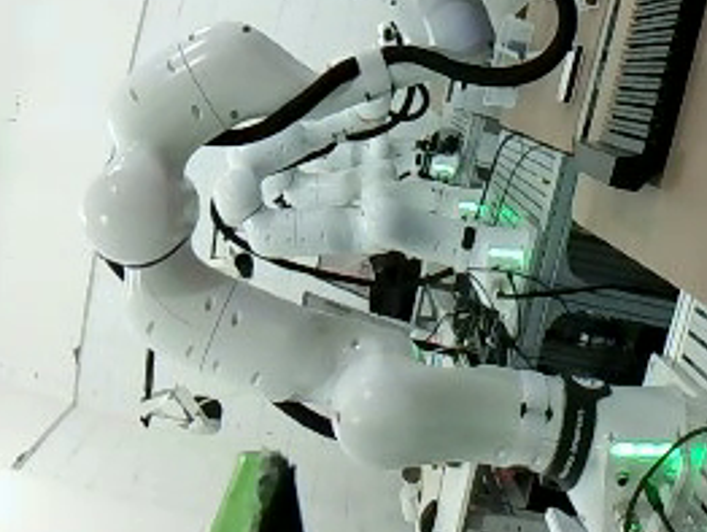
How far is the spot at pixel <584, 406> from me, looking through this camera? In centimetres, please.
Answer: roughly 102.9 cm
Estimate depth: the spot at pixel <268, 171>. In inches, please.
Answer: roughly 87.6 in
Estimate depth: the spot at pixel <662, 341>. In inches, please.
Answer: roughly 93.8 in
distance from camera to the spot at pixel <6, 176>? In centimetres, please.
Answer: roughly 544.4 cm
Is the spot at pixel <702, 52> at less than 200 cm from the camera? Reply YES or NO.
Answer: YES
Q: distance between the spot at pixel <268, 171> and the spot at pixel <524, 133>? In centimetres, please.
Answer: roughly 75.8 cm
